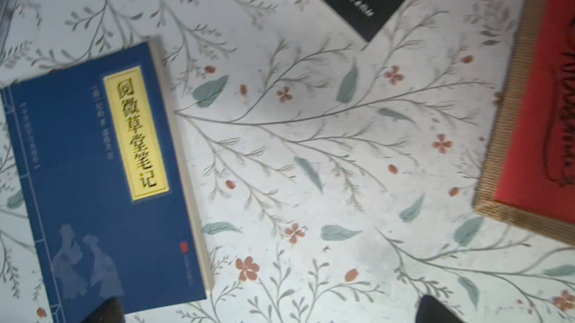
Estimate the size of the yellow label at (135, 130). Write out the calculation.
Real size ≈ 9.2 cm
Opposite edges: (121, 71), (151, 195)
Apparent size = √((151 - 121)² + (195 - 71)²) = 128 px
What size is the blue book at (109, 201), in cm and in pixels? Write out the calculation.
Real size ≈ 18.3 cm
Opposite edges: (79, 64), (134, 311)
Apparent size = √((134 - 79)² + (311 - 64)²) = 253 px
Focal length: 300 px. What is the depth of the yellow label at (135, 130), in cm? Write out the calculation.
Depth = focal length × real size / apparent size = 300 × 9.2 / 128 = 21.6 cm
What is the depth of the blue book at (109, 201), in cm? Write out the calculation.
Depth = focal length × real size / apparent size = 300 × 18.3 / 253 = 21.7 cm
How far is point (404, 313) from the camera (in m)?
0.23
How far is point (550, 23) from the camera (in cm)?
21.9
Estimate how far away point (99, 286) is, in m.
0.23
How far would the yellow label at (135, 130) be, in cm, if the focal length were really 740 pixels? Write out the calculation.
Depth = focal length × real size / apparent size = 740 × 9.2 / 128 = 53.2 cm
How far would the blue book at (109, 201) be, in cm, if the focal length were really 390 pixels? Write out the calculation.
Depth = focal length × real size / apparent size = 390 × 18.3 / 253 = 28.2 cm
